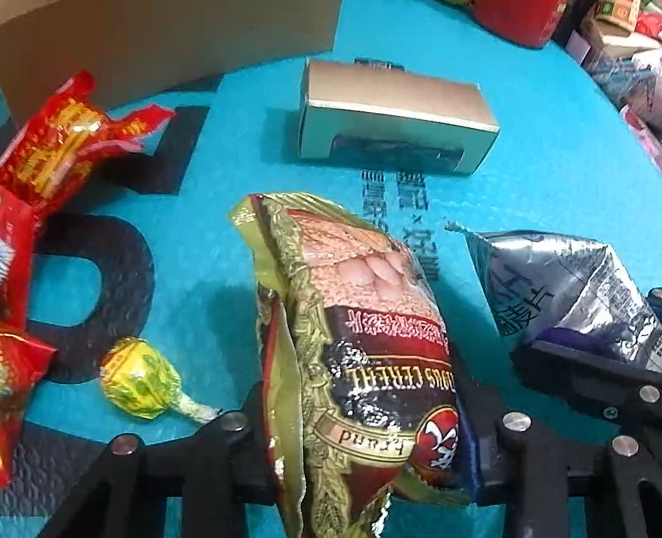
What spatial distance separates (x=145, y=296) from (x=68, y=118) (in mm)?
99

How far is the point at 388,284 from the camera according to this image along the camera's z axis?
9.2 centimetres

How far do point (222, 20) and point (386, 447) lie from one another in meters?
0.226

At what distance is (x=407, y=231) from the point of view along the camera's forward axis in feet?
0.566

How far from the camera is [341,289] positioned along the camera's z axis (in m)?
0.085

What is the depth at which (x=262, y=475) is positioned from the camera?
0.221ft

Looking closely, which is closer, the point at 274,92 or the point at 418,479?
the point at 418,479

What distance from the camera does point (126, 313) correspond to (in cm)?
13.5

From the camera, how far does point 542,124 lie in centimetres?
24.3

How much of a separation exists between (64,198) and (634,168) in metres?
0.402

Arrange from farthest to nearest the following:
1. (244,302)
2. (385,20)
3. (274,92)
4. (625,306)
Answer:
(385,20), (274,92), (244,302), (625,306)

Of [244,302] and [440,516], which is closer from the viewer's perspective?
[440,516]

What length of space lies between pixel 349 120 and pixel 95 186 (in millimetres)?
133

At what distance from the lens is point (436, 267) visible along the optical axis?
165 millimetres

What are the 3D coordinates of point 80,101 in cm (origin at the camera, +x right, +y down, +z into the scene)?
(-13.4, -8.4, 15.0)

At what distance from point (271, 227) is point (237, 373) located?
64 mm

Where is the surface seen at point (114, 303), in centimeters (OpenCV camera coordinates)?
(-9.0, 1.5, 13.7)

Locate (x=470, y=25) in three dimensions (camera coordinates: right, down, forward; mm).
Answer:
(148, -269, 331)

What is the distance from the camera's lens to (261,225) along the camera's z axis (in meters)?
0.096

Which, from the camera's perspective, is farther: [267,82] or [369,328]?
[267,82]

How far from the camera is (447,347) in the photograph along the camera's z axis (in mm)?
94

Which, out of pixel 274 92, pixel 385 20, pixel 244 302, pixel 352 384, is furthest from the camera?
pixel 385 20

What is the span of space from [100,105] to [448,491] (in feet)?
0.831
